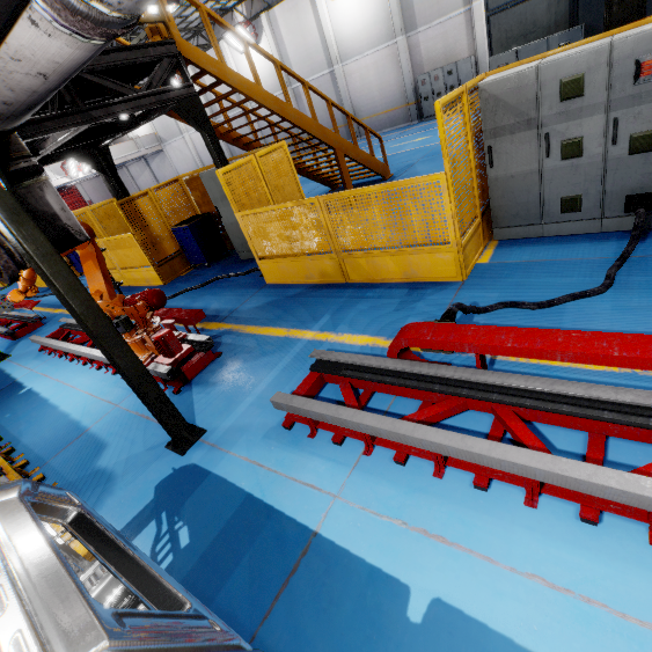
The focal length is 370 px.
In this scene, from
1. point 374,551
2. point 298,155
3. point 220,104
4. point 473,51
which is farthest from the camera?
point 473,51

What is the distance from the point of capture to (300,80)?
8.68 metres

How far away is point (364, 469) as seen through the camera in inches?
124

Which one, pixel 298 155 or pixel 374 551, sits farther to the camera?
pixel 298 155

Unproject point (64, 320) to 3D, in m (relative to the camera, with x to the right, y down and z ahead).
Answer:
(-6.20, -0.13, 8.96)

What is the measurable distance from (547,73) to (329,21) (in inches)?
849

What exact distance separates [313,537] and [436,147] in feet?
46.4

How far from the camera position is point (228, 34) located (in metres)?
23.4

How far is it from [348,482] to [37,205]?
3737mm

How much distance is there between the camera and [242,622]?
8.10 feet

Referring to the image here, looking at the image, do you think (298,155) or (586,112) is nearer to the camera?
(586,112)

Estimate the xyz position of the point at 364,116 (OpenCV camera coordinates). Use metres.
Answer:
(2.37, -12.84, 22.83)

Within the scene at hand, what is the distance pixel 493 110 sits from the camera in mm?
4853

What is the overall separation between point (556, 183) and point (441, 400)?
145 inches

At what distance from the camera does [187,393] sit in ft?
16.8

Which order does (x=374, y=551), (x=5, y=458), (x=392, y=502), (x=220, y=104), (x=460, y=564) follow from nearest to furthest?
1. (x=460, y=564)
2. (x=374, y=551)
3. (x=392, y=502)
4. (x=5, y=458)
5. (x=220, y=104)

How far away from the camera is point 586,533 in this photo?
7.26 feet

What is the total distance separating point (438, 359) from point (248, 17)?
2796cm

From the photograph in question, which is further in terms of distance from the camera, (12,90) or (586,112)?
(586,112)

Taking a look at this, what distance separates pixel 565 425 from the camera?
2742mm

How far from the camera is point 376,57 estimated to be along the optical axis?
20557 mm

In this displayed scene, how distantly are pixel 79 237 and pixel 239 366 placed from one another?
2.41 meters

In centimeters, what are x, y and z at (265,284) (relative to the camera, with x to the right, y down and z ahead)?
(-122, -85, 763)
